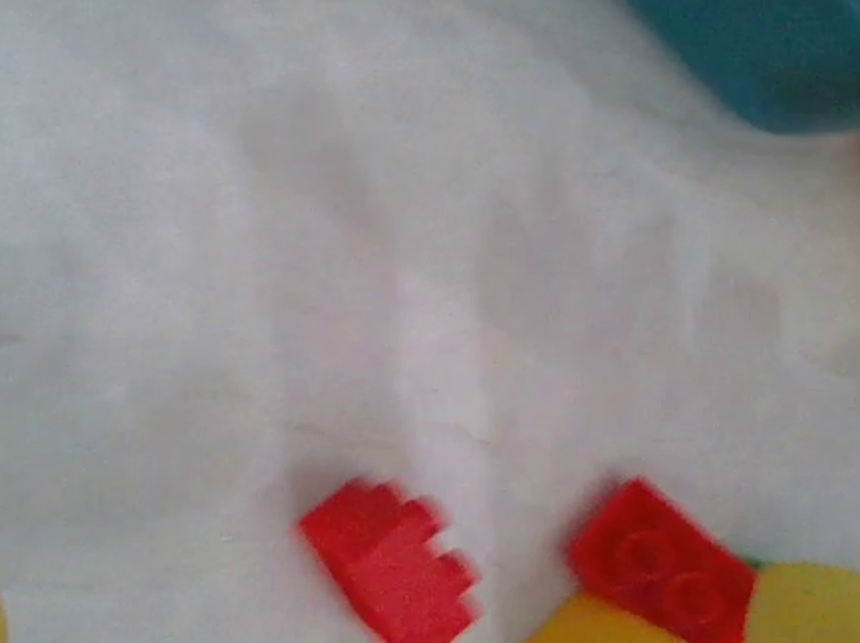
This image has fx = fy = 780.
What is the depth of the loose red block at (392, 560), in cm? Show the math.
Actual span ≈ 4.3 cm
Endpoints: (341, 486), (450, 642)
Span in the image = √((450 - 341)² + (642 - 486)²) = 190 px
Distance = focal length × actual span / span in the image = 780 × 4.3 / 190 = 17.7 cm
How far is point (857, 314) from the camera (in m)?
0.272
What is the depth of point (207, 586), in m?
0.177
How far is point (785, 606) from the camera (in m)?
0.086
